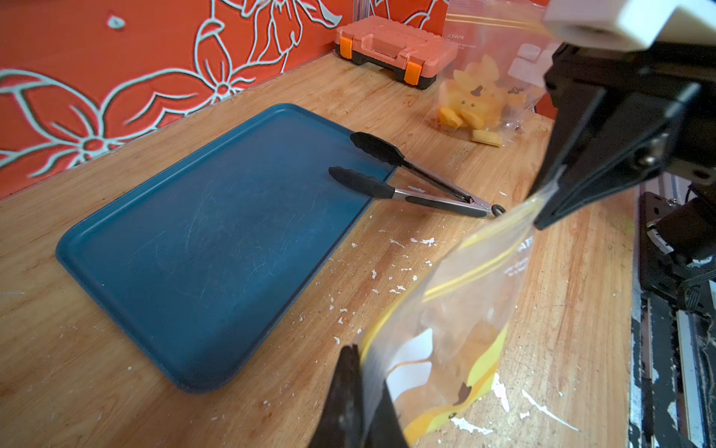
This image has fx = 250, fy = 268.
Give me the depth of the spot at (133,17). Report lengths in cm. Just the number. 37.2
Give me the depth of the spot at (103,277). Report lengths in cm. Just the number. 27.1
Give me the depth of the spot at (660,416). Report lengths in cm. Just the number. 23.6
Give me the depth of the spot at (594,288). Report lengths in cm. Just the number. 31.0
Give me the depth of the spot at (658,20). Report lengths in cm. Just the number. 12.5
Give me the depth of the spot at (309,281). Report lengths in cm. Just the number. 28.5
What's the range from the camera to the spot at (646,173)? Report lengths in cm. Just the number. 15.2
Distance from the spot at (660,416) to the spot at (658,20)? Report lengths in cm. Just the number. 32.1
